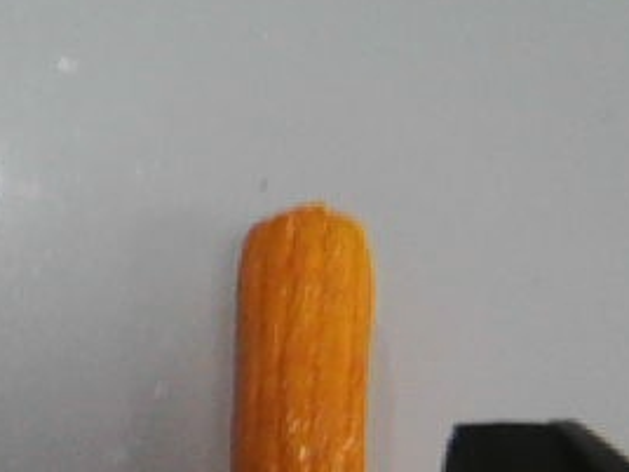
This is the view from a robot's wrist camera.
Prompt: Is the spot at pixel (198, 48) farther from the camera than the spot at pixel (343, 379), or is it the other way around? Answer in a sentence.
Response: The more distant is the spot at pixel (198, 48).

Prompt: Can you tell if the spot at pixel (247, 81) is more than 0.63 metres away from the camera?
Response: No.

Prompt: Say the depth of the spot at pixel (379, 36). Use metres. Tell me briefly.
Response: 0.467 metres or so.

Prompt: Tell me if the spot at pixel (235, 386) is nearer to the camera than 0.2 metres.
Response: No.

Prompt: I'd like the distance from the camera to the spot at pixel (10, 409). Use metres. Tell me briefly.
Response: Estimated at 0.374 metres.

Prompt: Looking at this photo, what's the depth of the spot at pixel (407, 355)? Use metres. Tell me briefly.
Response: Roughly 0.401 metres.

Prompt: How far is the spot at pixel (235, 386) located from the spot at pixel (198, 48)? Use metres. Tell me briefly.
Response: About 0.156 metres, straight-line.

